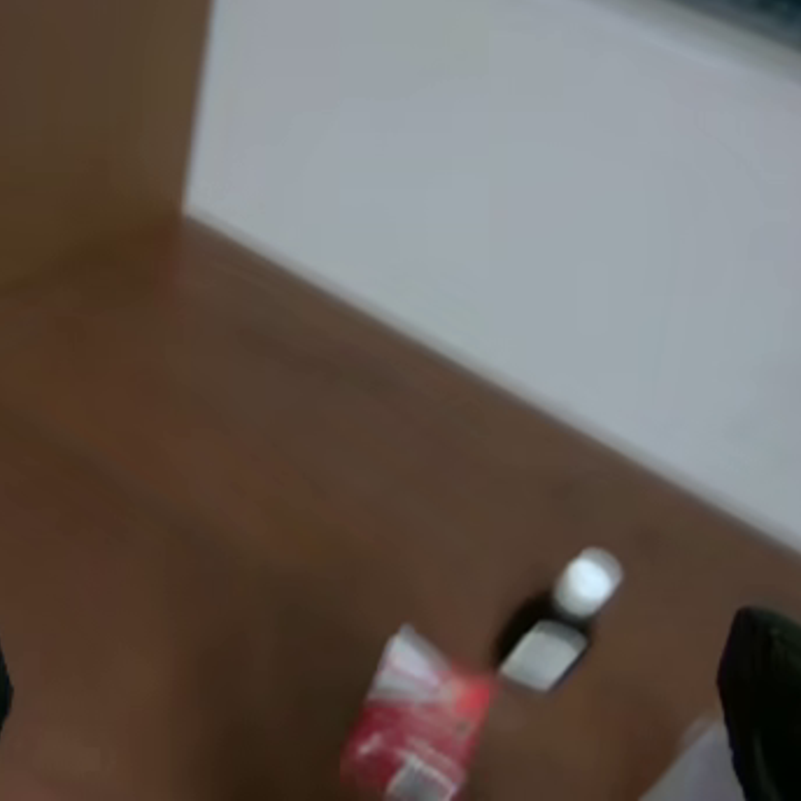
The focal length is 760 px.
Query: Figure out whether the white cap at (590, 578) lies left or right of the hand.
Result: right
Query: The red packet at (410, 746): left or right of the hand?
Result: right
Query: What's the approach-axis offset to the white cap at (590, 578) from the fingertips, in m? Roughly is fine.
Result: 0.30
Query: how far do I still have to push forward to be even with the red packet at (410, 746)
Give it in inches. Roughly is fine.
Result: 9
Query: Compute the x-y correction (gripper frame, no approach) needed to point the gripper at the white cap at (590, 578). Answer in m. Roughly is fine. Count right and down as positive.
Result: (0.15, 0.24)
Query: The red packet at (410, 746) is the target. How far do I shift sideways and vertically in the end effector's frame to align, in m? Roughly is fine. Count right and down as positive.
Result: (0.04, 0.31)
